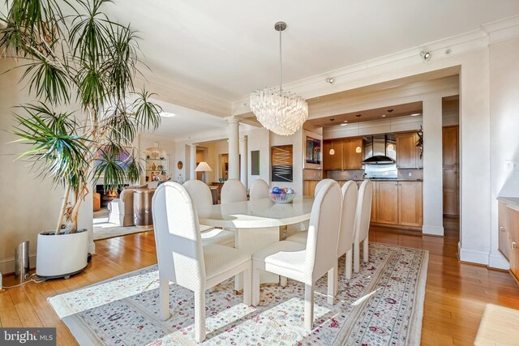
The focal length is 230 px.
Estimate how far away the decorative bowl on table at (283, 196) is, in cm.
254.9
